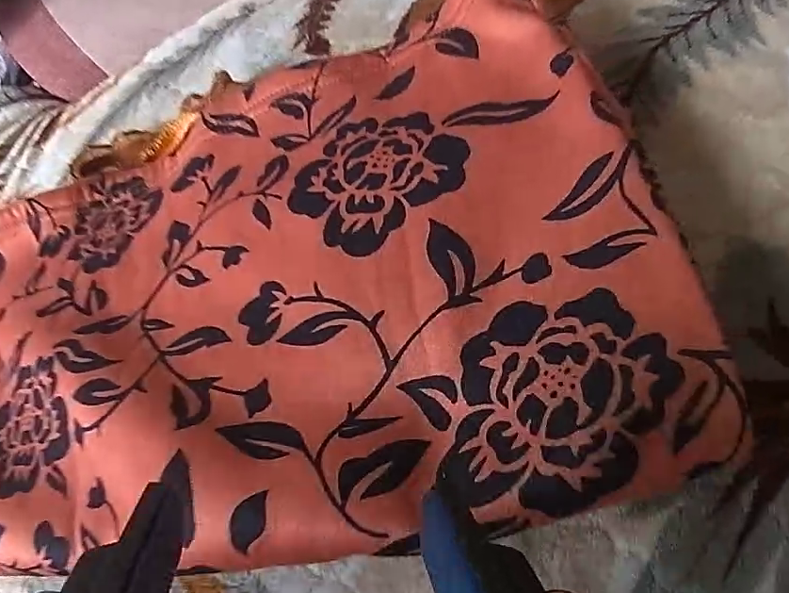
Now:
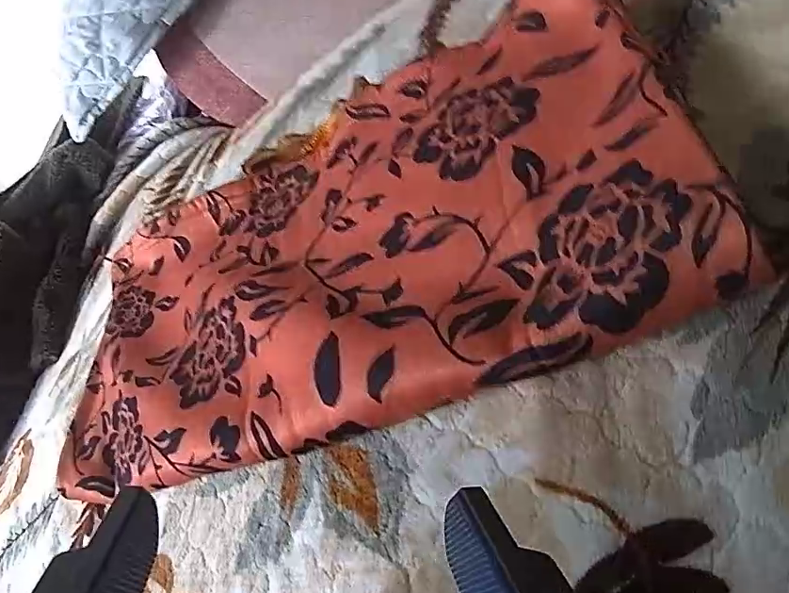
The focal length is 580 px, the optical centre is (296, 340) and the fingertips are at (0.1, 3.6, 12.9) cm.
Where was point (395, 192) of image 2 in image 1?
[262, 248]
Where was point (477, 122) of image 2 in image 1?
[380, 171]
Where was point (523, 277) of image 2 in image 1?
[436, 411]
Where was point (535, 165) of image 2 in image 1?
[460, 255]
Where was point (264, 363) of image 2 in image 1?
[93, 461]
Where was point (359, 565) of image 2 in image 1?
out of view
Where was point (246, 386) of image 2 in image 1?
[72, 486]
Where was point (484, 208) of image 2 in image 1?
[386, 302]
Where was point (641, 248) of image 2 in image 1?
[611, 425]
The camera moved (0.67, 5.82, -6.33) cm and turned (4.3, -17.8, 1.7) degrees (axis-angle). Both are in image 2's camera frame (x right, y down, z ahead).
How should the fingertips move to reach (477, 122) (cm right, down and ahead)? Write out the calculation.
Same point in image 1: (380, 171)
Lens distortion: too large to triangulate
Depth by eye ~ 27.0 cm
Right of the camera ~ 9.3 cm
Down from the camera ~ -11.1 cm
From the fingertips = (right, down, depth) - fingertips = (9.3, -11.1, 27.0) - (0.1, 3.6, 12.9) = (9.2, -14.7, 14.1) cm
Between the fingers? no
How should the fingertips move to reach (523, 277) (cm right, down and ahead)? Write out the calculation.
Same point in image 1: (436, 411)
Lens distortion: small
With the camera's turn undone = (436, 411) rotated by (-4.3, 17.8, -1.7) degrees = (656, 461)
Disparity in y = 461 - 277 = 184 px
Pixels from centre = 461 - 340 = 121 px
Depth = (focal length * move down - pixels from centre * move ahead) / disparity = (580 * 5.82 - 121 * (-6.33)) / 184 = (3375.6 - (-765.93)) / 184 = 4141.53 / 184 = 22.5 cm
Right of the camera ~ 9.4 cm
Down from the camera ~ -2.6 cm
From the fingertips = (right, down, depth) - fingertips = (9.4, -2.6, 22.5) - (0.1, 3.6, 12.9) = (9.3, -6.2, 9.6) cm
Between the fingers? no
